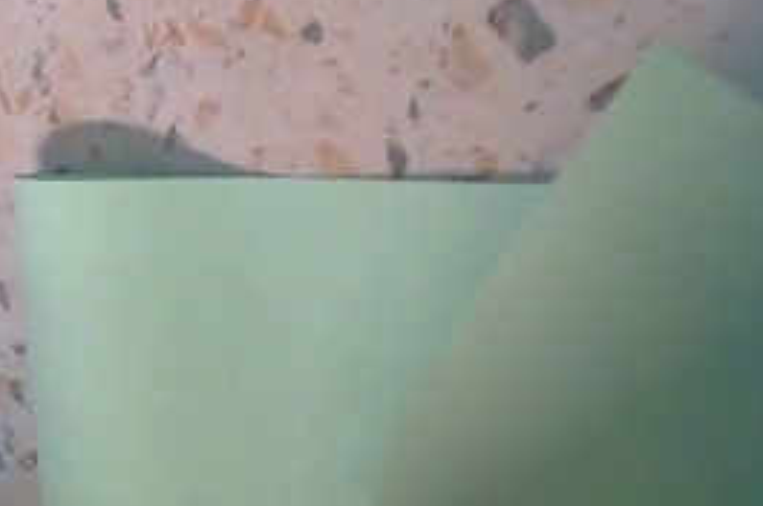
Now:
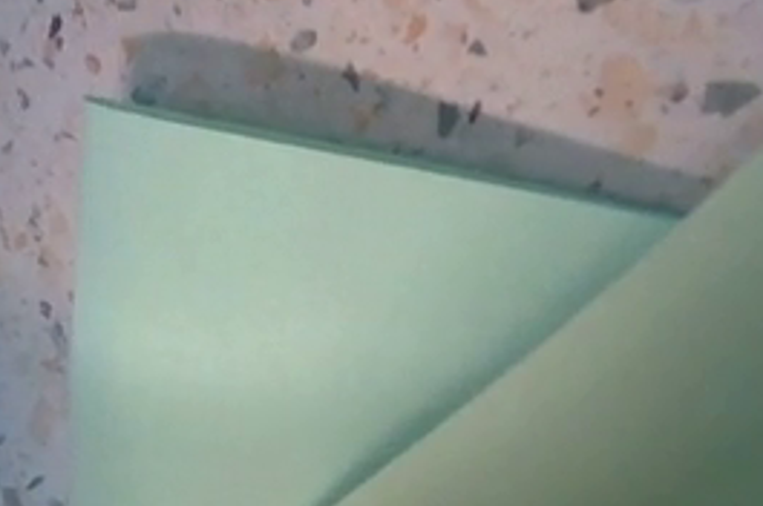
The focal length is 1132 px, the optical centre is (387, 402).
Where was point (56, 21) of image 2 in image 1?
out of view
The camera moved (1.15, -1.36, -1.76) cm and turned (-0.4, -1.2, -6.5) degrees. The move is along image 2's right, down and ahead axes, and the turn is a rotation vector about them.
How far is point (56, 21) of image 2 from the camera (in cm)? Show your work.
Match in image 1: out of view, so can't triangulate
Estimated depth ≈ 10.6 cm
